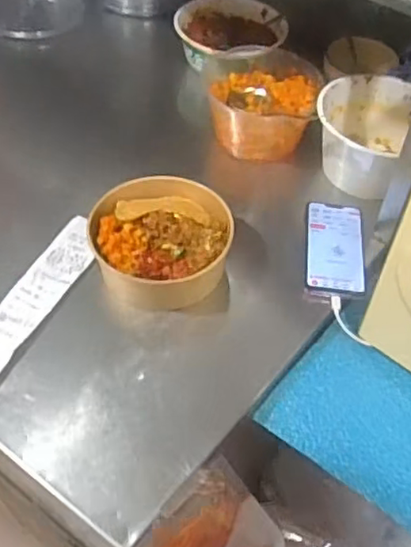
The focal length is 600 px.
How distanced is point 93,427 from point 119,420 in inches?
0.99

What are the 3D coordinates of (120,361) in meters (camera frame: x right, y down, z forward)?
(-0.088, 0.093, 0.637)

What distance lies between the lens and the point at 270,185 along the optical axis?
0.93 meters

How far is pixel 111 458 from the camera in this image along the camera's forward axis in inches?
22.78

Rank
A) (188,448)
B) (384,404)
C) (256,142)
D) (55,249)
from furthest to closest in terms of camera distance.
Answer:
(256,142)
(55,249)
(384,404)
(188,448)

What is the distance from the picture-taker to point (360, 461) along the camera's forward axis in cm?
60.3

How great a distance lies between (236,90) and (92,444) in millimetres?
526

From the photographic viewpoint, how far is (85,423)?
601 millimetres

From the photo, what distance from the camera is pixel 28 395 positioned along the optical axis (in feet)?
2.03

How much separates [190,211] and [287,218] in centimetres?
26.0

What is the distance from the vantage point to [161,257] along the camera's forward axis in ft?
2.17

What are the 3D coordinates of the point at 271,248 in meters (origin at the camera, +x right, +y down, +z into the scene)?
(0.104, -0.039, 0.936)

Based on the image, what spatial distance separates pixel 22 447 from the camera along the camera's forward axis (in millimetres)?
584

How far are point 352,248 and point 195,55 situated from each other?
0.41m

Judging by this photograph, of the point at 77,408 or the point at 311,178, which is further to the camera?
the point at 311,178

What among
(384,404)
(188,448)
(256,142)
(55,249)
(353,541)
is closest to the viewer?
(188,448)

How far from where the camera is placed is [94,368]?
63.5 centimetres

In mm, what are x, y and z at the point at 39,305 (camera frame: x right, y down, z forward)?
(-183, 36, 684)

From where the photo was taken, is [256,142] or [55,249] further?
[256,142]

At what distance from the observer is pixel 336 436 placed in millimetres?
621

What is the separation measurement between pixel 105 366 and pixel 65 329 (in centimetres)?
6.7

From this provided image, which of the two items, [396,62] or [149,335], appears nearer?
[149,335]

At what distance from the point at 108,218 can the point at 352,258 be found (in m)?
0.30
